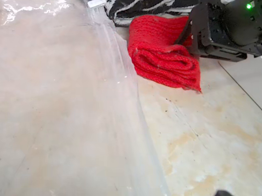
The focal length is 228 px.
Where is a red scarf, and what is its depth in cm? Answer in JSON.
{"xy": [161, 57], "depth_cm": 33.9}
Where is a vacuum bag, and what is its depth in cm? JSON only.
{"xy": [52, 119], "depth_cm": 26.6}
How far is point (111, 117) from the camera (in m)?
0.288
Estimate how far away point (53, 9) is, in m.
0.448
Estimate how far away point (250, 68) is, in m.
0.376
